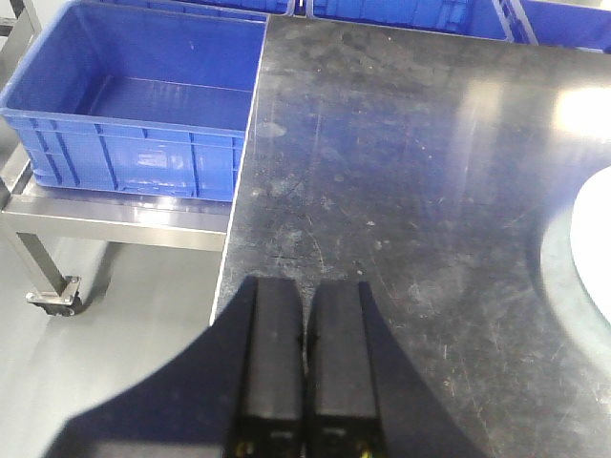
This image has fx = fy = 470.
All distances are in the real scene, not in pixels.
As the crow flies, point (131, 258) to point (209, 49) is 59.7 cm.
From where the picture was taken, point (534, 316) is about 28.8 cm away.
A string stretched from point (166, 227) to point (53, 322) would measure 54.1 cm.
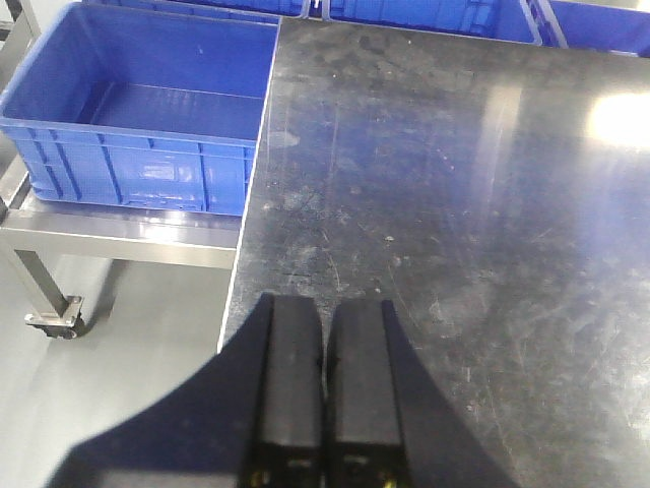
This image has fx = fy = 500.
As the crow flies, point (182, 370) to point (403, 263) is 91.8 cm.
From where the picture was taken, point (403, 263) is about 31.2 cm away.
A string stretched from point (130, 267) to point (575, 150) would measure 110.6 cm.
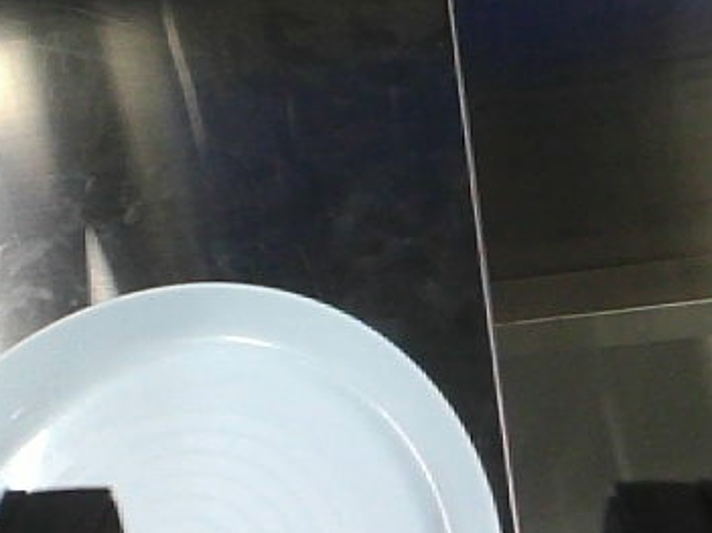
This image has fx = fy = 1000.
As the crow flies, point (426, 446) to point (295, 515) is 4.2 cm.
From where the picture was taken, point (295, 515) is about 28.0 cm away.
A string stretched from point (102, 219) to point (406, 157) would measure 10.9 cm.
